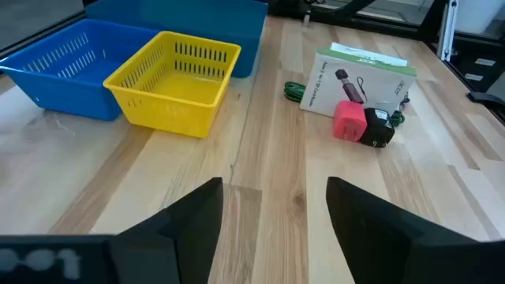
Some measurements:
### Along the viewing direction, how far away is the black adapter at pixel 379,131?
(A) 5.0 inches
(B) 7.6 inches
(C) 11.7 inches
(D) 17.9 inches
C

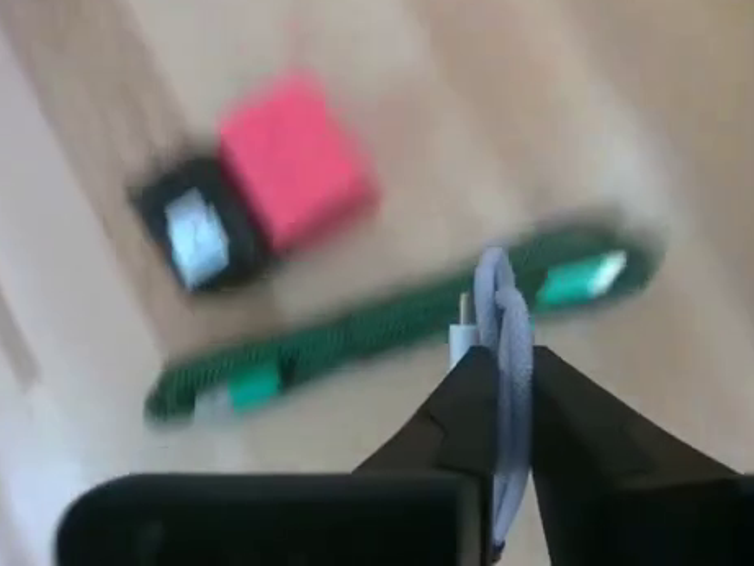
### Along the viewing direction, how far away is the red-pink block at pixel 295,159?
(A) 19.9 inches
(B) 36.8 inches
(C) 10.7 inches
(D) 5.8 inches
D

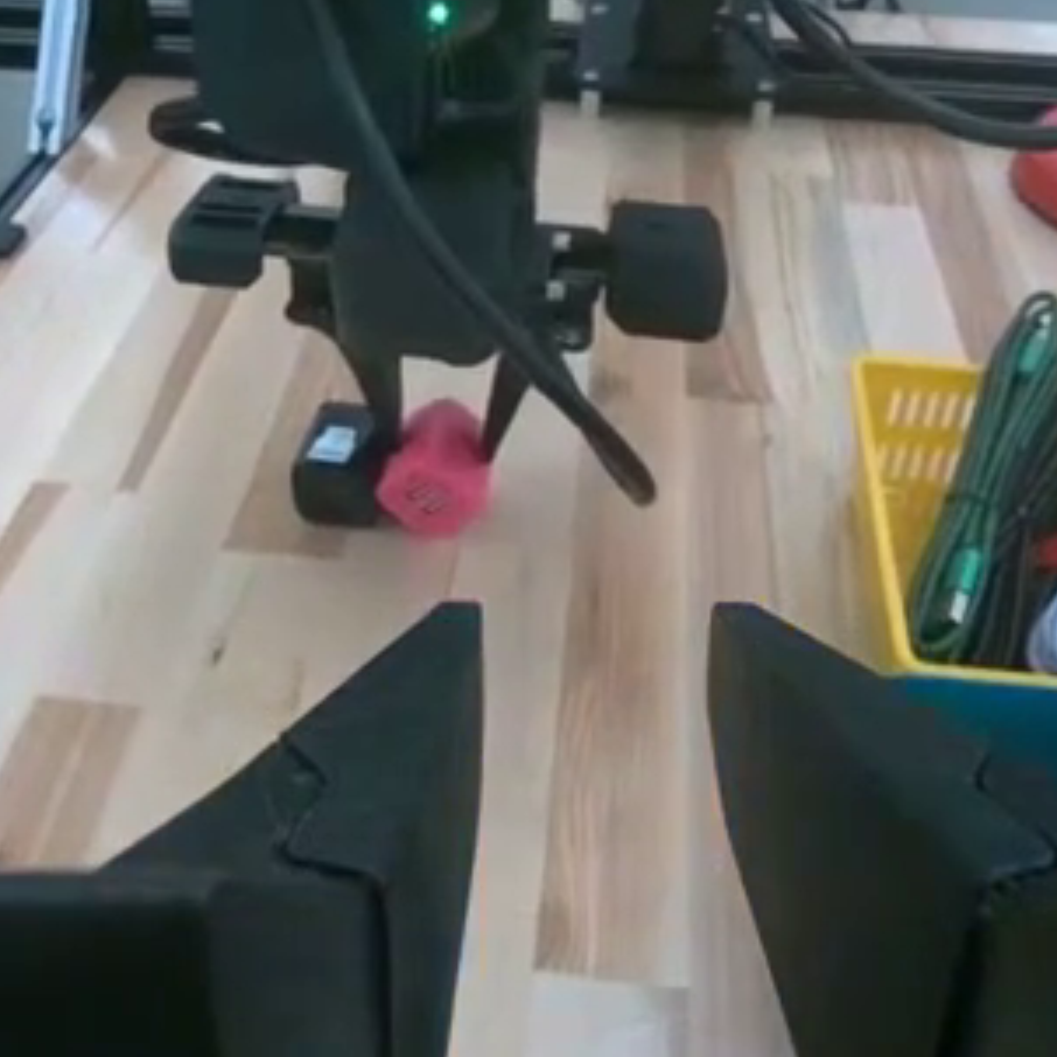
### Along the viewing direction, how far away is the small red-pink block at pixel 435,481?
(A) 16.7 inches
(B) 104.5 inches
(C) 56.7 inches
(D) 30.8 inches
A

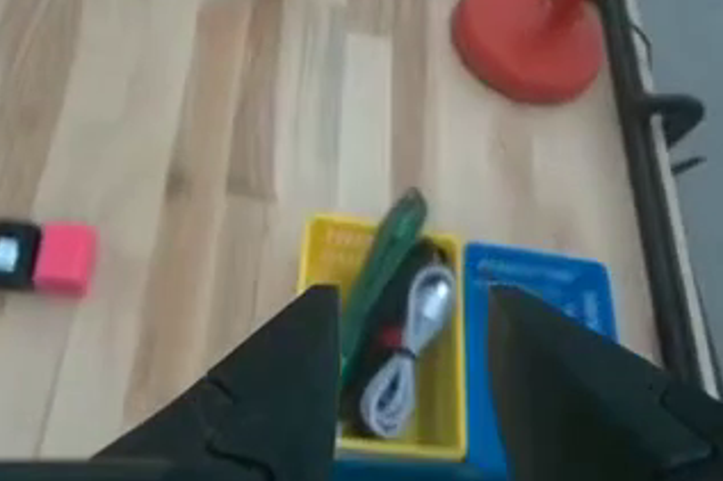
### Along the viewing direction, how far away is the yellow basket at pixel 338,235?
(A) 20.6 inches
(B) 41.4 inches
A

